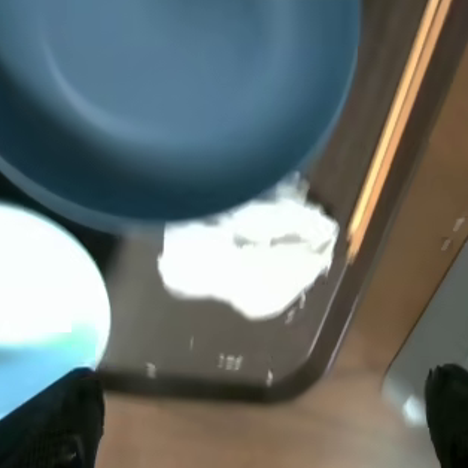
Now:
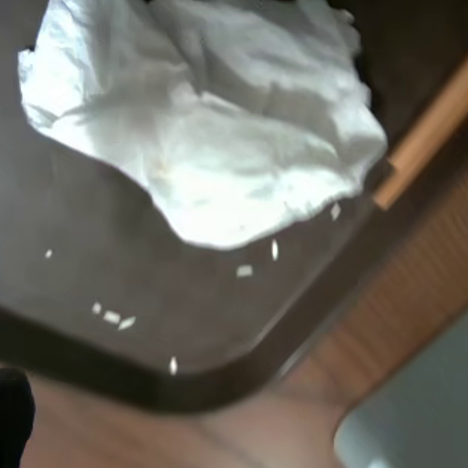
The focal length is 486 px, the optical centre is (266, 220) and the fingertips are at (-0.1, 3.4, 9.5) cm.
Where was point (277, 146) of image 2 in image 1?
[283, 255]
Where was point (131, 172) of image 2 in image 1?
[220, 294]
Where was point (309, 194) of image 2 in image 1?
[309, 275]
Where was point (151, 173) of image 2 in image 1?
[228, 292]
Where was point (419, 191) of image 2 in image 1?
[370, 241]
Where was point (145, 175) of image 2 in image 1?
[226, 294]
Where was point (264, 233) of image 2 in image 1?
[291, 300]
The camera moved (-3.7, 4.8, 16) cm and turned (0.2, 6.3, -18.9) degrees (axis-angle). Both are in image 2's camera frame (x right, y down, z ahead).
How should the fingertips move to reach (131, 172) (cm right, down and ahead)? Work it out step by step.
In image 1: (220, 294)
Lens distortion: small
With the camera's turn undone = (220, 294) rotated by (-0.2, -6.3, 18.9) degrees = (144, 269)
Disparity in y = 269 − 172 = 97 px
Pixels from centre = 269 − 220 = 49 px
Depth = (focal length × move down − pixels from centre × move ahead) ÷ disparity = (486 × 4.8 − 49 × 16) ÷ 97 = (2332.8 − 784) ÷ 97 = 1548.8 ÷ 97 = 16.0 cm
Right of the camera = (x − centre x) × depth ÷ focal length = (131 − 266) × 16.0 ÷ 486 = -4.4 cm
Down from the camera = (y − centre y) × depth ÷ focal length = (172 − 220) × 16.0 ÷ 486 = -1.6 cm
From the fingertips = (right, down, depth) − fingertips = (-4.4, -1.6, 16.0) − (-0.1, 3.4, 9.5) = (-4.3, -5.0, 6.5) cm
Between the fingers? no
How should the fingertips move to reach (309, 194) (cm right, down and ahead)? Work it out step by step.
In image 1: (309, 275)
Lens distortion: small
With the camera's turn undone = (309, 275) rotated by (-0.2, -6.3, 18.9) degrees = (236, 279)
Disparity in y = 279 − 194 = 85 px
Pixels from centre = 279 − 220 = 59 px
Depth = (focal length × move down − pixels from centre × move ahead) ÷ disparity = (486 × 4.8 − 59 × 16) ÷ 85 = (2332.8 − 944) ÷ 85 = 1388.8 ÷ 85 = 16.3 cm
Right of the camera = (x − centre x) × depth ÷ focal length = (309 − 266) × 16.3 ÷ 486 = 1.4 cm
Down from the camera = (y − centre y) × depth ÷ focal length = (194 − 220) × 16.3 ÷ 486 = -0.9 cm
From the fingertips = (right, down, depth) − fingertips = (1.4, -0.9, 16.3) − (-0.1, 3.4, 9.5) = (1.5, -4.3, 6.8) cm
Between the fingers? no
